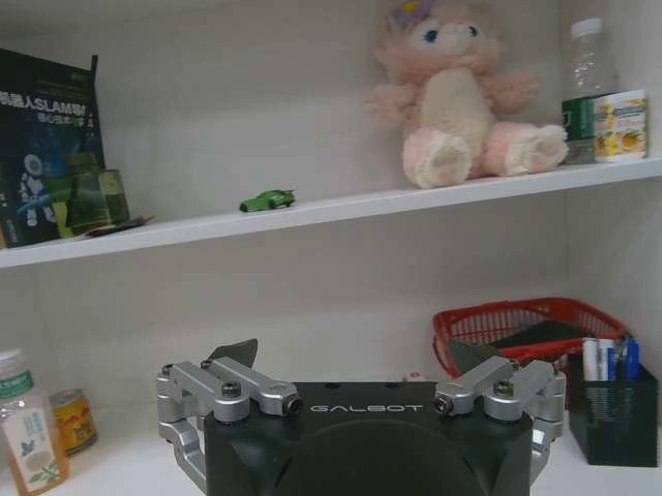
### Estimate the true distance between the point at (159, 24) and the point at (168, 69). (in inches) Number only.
2.7

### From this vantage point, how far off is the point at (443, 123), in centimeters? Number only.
54.5

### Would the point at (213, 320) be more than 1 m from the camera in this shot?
no

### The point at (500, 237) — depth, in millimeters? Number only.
704

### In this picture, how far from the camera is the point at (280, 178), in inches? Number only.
27.4

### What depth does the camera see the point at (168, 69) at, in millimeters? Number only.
666

